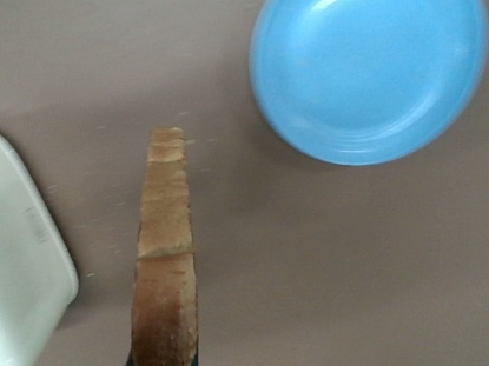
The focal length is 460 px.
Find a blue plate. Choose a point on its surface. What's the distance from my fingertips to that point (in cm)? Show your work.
Where the fingertips would meet: pixel (164, 357), depth ≈ 16.4 cm
Blue plate: pixel (369, 50), depth ≈ 41.4 cm
Forward = object depth - fingertip depth = 41.4 - 16.4 = 25.0 cm
Right of the fingertips ≈ 17.0 cm
Down from the fingertips ≈ -18.5 cm
Distance = √(forward² + right² + down²) = √(25.0² + 17.0² + (-18.5)²) = 35.4 cm
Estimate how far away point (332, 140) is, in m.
0.441
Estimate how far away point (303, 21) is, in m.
0.406
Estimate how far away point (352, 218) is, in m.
0.483
